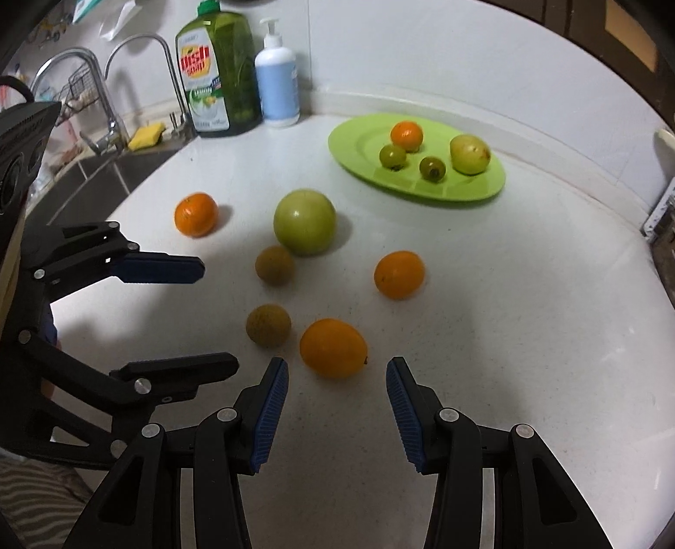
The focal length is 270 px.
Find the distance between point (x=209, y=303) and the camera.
18.3 centimetres, roughly.

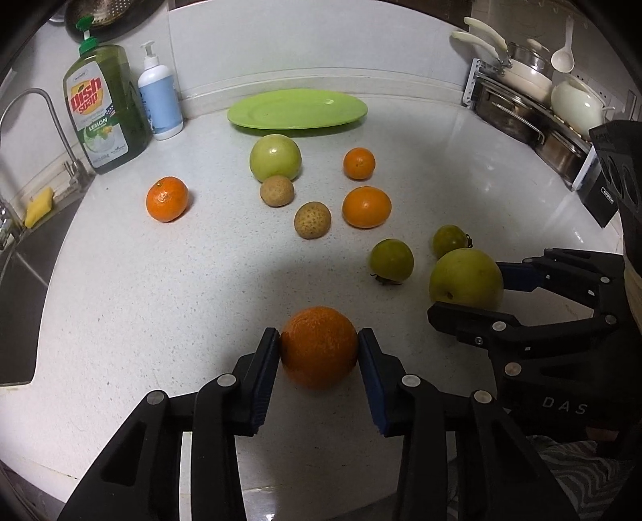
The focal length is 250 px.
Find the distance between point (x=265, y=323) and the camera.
14.6 centimetres, roughly.

